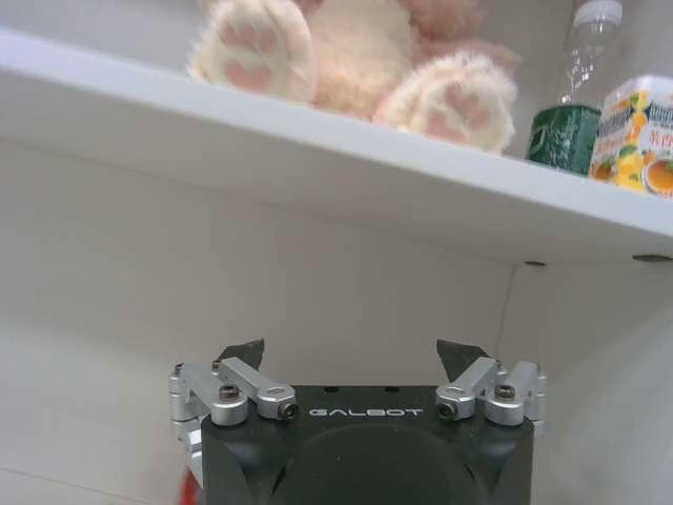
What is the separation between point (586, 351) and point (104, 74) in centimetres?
33.9

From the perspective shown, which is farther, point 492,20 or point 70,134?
point 492,20

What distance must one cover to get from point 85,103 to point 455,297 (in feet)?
1.178

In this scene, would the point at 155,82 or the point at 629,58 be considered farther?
the point at 629,58

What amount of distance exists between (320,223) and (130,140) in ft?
0.654

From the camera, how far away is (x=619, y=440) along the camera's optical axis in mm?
241

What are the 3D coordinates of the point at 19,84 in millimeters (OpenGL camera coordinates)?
(-162, 89, -212)

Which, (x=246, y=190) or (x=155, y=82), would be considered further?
(x=246, y=190)

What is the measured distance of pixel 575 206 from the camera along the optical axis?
0.633 feet

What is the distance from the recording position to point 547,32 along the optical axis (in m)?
0.442

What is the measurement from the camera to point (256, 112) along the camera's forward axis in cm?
19.0

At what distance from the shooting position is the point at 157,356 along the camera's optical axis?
0.420m

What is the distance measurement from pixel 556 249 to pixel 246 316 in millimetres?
289

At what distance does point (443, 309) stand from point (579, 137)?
208mm

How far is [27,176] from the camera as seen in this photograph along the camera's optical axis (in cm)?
42.4

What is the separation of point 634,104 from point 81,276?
0.482m

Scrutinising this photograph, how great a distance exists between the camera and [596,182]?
0.636 feet

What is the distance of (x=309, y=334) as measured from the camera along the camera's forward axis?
0.425 meters

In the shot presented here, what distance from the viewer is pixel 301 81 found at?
0.219 metres

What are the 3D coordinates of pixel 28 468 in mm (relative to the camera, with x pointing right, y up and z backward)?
(-304, -215, -411)

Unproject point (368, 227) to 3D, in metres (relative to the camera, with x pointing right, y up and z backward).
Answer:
(0.037, 0.028, -0.418)

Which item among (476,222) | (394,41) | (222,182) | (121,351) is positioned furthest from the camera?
(121,351)

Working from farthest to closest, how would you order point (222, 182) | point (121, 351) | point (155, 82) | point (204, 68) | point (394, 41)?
point (121, 351) > point (222, 182) > point (394, 41) > point (204, 68) > point (155, 82)
